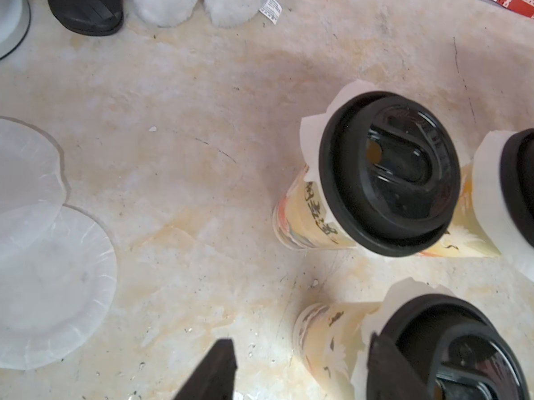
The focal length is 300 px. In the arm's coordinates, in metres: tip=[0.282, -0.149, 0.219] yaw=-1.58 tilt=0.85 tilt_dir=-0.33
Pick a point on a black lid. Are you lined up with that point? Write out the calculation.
Black lid: pixel (389, 166)
Spot straight below the gripper: (225, 311)
Offset right in the image ≈ 0.059 m
Offset up in the image ≈ 0.077 m
Image right, in the arm's axes = (cos(yaw), sin(yaw)) = (cos(-1.58), sin(-1.58)) = (-0.009, -1.000)
Image up, in the arm's axes = (-sin(yaw), cos(yaw)) = (1.000, -0.009)
Move = offset right * image right + offset up * image up = 0.059 * (-0.009, -1.000) + 0.077 * (1.000, -0.009) = (0.076, -0.060) m
Goal = tip + move = (0.282, -0.149) + (0.076, -0.060) = (0.358, -0.209) m
Distance to move = sqrt(0.076^2 + (-0.060)^2) = 0.097 m
Lined up (within 0.02 m)? 0.097 >= 0.02, so no
